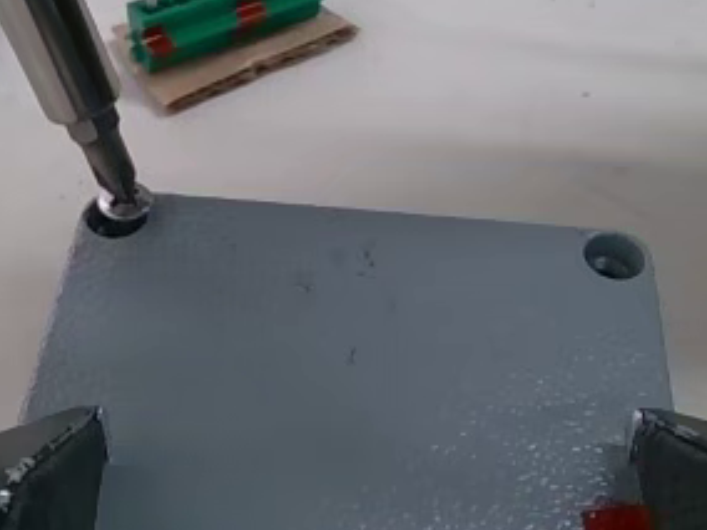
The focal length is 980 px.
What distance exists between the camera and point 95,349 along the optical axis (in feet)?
0.350

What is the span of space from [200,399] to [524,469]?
0.035m

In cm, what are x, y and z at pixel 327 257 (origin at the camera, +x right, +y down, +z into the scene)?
(-0.3, -0.1, 11.7)

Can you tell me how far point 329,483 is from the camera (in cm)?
9.9

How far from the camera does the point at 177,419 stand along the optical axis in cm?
10.2

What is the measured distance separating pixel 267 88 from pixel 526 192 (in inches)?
2.50

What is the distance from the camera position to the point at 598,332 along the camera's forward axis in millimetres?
113

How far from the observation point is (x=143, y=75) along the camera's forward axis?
0.732ft

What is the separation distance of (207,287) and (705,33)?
179 millimetres

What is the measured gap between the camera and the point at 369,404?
0.344ft

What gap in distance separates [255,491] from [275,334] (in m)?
0.019

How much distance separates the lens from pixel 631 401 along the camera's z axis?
0.319ft

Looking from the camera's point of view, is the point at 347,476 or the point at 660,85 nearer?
the point at 347,476

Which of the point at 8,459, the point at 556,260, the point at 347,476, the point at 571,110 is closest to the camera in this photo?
the point at 8,459

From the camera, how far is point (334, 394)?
0.105 metres

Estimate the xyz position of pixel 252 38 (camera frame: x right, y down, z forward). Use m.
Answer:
(-0.023, -0.052, 0.231)

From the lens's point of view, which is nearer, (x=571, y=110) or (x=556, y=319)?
(x=556, y=319)

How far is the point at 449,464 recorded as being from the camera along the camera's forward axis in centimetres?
10.1

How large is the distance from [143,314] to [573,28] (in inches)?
6.63

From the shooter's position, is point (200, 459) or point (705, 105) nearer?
point (200, 459)

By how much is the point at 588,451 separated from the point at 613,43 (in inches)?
6.37

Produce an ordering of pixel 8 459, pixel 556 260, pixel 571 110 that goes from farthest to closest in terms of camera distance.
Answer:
pixel 571 110
pixel 556 260
pixel 8 459

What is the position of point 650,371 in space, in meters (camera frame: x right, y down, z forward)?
(0.031, 0.011, 0.105)
